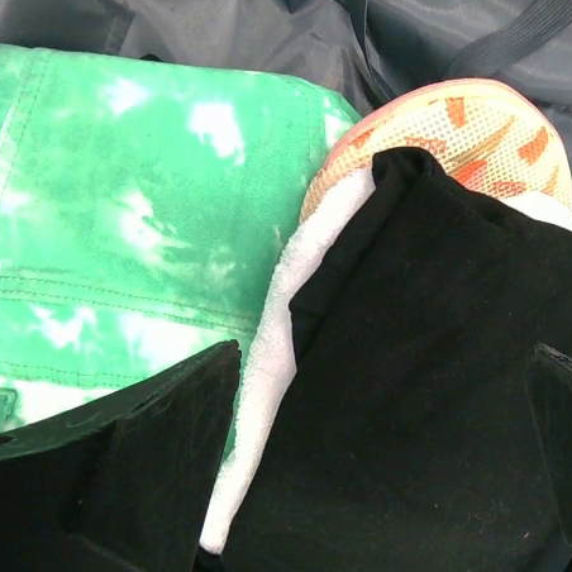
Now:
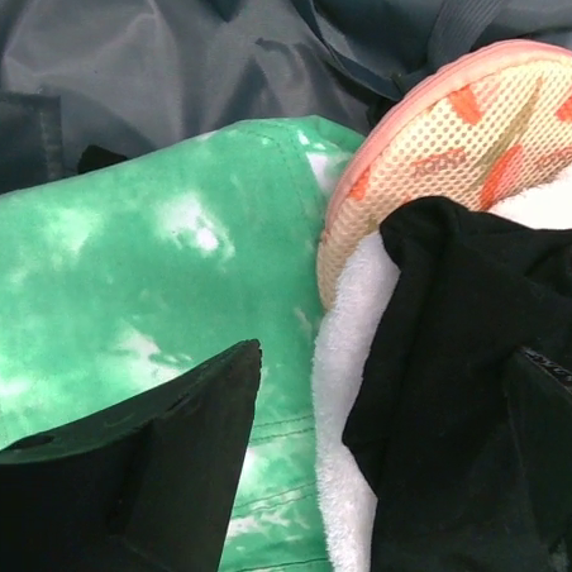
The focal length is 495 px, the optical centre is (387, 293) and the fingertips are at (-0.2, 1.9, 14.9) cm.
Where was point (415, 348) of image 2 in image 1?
[370, 244]
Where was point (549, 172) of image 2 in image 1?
[502, 196]
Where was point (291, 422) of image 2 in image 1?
[236, 317]
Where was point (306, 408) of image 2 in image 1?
[254, 311]
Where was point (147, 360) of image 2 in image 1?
[140, 218]
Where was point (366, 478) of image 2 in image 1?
[294, 347]
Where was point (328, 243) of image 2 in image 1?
[322, 176]
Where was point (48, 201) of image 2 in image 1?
[111, 68]
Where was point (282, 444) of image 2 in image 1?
[222, 334]
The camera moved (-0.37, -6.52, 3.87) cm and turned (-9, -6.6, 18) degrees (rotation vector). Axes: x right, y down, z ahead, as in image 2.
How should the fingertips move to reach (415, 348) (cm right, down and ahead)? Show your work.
In image 1: (370, 244)
Lens distortion: small
Without the rotation = (370, 244) rotated by (9, 6.6, -18) degrees = (399, 164)
Parallax in y = 164 - 348 = -184 px
Pixels from centre = 164 - 293 = -129 px
Depth = (focal length * move down - pixels from centre * move ahead) / parallax = (495 * (-6.52) - (-129) * 3.87) / (-184) = (-3227.4 - (-499.23)) / (-184) = -2728.17 / (-184) = 14.8 cm
Right of the camera = (x - centre x) * depth / focal length = (415 - 387) * 14.8 / 495 = 0.8 cm
Down from the camera = (y - centre y) * depth / focal length = (348 - 293) * 14.8 / 495 = 1.6 cm
From the fingertips = (right, down, depth) - fingertips = (0.8, 1.6, 14.8) - (-0.2, 1.9, 14.9) = (1.0, -0.3, -0.1) cm
Between the fingers? yes
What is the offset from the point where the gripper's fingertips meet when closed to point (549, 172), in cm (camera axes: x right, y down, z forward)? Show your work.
In image 1: (502, 196)
Lens distortion: small
Without the rotation = (502, 196) rotated by (9, 6.6, -18) degrees = (519, 65)
Parallax in y = 65 - 172 = -107 px
Pixels from centre = 65 - 293 = -228 px
Depth = (focal length * move down - pixels from centre * move ahead) / parallax = (495 * (-6.52) - (-228) * 3.87) / (-107) = (-3227.4 - (-882.36)) / (-107) = -2345.04 / (-107) = 21.9 cm
Right of the camera = (x - centre x) * depth / focal length = (549 - 387) * 21.9 / 495 = 7.2 cm
Down from the camera = (y - centre y) * depth / focal length = (172 - 293) * 21.9 / 495 = -5.4 cm
From the fingertips = (right, down, depth) - fingertips = (7.2, -5.4, 21.9) - (-0.2, 1.9, 14.9) = (7.4, -7.3, 7.0) cm
Between the fingers? no
